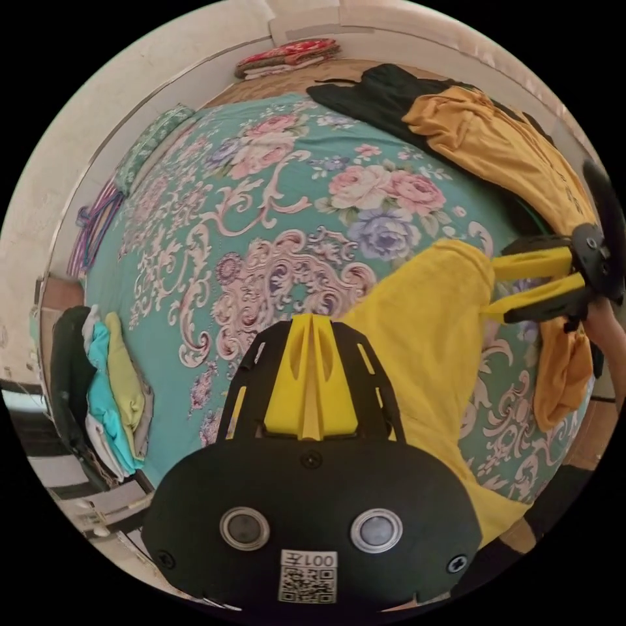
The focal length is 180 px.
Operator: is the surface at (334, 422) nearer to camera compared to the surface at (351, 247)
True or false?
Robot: true
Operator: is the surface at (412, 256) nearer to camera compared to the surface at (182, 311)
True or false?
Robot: true
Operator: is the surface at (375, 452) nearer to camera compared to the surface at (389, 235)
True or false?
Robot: true
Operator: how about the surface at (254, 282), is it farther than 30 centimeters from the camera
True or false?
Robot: false
